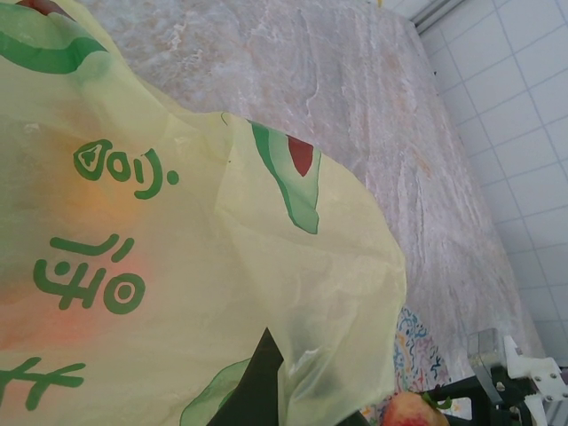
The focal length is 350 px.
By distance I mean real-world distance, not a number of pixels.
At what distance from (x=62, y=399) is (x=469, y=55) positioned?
0.800 m

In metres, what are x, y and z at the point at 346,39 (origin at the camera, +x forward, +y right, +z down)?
(0.505, 0.093, -0.256)

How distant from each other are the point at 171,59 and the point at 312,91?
0.572 feet

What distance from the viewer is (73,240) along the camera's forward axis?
20.6 centimetres

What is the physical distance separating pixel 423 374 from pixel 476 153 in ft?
1.581

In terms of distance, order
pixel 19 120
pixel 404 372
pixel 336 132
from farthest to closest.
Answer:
pixel 336 132
pixel 404 372
pixel 19 120

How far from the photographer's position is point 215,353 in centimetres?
22.9

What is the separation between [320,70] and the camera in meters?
0.440

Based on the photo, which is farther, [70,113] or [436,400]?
[436,400]

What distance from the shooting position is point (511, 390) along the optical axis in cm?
23.8

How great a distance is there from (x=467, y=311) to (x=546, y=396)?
244 millimetres

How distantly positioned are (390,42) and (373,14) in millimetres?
54

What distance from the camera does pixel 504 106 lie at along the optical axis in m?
0.639

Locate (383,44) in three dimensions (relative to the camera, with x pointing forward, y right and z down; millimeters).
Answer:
(573, 168, -282)

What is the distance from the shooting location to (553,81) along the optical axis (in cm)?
58.4

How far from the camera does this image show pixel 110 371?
7.85 inches

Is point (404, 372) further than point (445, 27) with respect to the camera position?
No

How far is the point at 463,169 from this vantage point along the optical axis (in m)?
0.616

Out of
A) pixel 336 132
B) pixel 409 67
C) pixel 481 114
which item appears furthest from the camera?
pixel 481 114

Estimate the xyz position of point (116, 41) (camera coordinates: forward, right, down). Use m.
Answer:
(0.279, -0.135, -0.141)

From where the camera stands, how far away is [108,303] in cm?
20.8

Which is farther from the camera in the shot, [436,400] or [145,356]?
[436,400]

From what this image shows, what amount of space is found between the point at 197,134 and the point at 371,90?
361 mm
